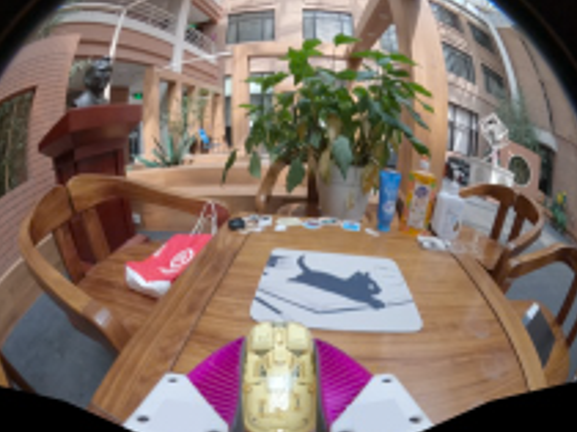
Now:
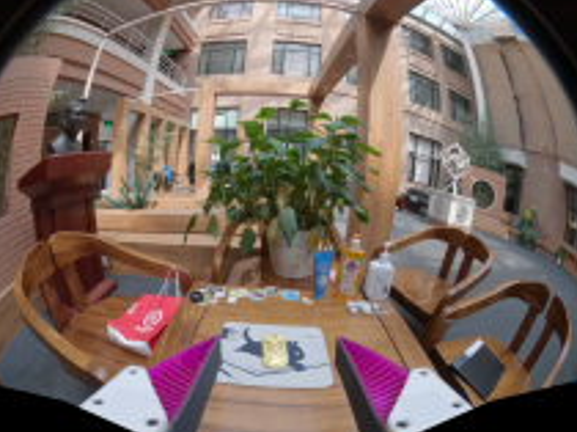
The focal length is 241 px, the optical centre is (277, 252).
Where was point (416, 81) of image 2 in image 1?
[449, 52]
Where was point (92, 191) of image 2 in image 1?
[120, 144]
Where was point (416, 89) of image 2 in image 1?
[450, 60]
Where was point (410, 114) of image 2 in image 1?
[447, 83]
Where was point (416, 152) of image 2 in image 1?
[454, 121]
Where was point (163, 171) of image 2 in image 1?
[199, 135]
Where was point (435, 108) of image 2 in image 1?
[470, 80]
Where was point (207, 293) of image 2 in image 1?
[250, 221]
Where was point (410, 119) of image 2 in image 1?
[448, 88]
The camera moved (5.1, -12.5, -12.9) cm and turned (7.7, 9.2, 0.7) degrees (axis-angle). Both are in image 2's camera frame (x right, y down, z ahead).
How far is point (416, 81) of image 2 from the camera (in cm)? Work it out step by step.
In image 1: (449, 52)
Lens distortion: too large to triangulate
Depth ≈ 557.7 cm
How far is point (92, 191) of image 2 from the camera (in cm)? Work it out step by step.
In image 1: (120, 144)
Lens distortion: too large to triangulate
Depth ≈ 125.6 cm
